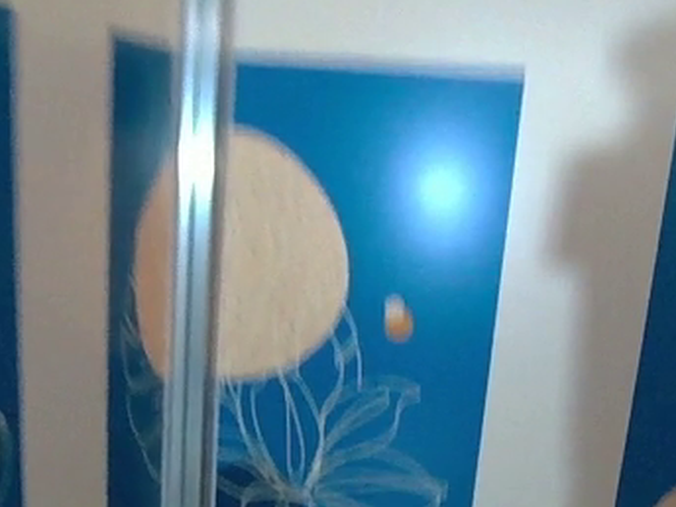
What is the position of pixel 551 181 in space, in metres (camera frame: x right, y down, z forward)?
(0.176, -0.059, 0.643)

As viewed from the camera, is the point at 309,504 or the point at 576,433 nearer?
the point at 576,433

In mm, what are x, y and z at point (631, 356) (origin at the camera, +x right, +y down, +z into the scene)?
(248, 88, 646)

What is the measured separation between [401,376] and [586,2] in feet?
1.14

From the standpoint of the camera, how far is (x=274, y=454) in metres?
0.73

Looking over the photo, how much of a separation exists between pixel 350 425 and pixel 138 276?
0.24 m

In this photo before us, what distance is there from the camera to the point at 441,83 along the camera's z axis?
0.65 metres

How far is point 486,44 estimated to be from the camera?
0.64m

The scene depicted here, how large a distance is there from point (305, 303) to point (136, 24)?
27.3 cm

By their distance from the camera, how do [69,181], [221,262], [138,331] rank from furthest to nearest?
[221,262] > [138,331] > [69,181]

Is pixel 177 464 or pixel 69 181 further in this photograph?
pixel 177 464

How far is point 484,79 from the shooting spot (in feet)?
2.11

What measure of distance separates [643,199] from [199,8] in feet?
1.31

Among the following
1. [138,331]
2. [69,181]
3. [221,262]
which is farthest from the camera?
[221,262]

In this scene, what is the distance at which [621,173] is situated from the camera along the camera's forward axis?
63.0 centimetres

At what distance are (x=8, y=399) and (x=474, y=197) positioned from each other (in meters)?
0.39

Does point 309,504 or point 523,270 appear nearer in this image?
point 523,270

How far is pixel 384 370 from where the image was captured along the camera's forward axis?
2.281 ft

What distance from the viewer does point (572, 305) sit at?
0.65 meters

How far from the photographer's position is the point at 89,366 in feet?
1.86

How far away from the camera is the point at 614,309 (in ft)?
2.12

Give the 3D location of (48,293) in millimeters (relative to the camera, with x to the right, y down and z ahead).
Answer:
(-189, 27, 504)

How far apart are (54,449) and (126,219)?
180 mm
